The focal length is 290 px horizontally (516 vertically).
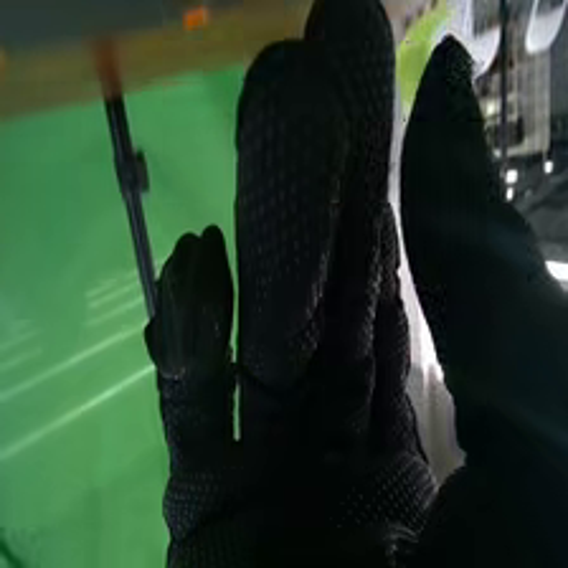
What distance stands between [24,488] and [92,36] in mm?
1272

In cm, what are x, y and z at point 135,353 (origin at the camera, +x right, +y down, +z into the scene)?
(-62.3, 16.6, 117.6)

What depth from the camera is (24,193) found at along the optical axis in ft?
3.125

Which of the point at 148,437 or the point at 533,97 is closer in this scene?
the point at 148,437

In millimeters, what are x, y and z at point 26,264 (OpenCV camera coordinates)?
(-895, -34, 977)

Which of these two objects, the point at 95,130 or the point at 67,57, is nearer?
the point at 67,57

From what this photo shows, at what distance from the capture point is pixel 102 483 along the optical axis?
1171mm

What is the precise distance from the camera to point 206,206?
3.910 ft

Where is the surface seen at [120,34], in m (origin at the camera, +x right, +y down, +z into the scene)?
(-0.142, -0.119, 0.242)

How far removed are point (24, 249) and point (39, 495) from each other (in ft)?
1.738

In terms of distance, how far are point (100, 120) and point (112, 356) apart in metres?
0.507

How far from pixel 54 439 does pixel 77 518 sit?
21.2cm

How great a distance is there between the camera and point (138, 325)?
45.86 inches

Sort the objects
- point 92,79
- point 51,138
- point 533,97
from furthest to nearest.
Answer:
point 533,97, point 51,138, point 92,79

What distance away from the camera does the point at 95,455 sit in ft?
3.765

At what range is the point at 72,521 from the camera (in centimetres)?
113.6

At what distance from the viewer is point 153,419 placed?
1241 mm

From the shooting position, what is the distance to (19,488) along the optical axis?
1044 mm

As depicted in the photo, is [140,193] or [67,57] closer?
[67,57]

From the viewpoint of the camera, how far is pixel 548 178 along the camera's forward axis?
435.2 centimetres

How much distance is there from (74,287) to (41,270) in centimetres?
10.0

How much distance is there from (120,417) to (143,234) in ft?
3.272

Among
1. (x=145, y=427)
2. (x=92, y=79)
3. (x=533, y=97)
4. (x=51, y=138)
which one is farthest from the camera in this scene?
(x=533, y=97)
